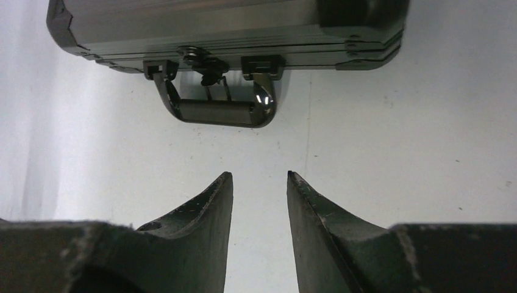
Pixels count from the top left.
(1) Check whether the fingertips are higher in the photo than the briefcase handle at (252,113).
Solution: nope
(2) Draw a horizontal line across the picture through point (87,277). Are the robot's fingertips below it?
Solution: nope
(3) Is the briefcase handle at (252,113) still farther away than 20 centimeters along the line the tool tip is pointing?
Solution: nope
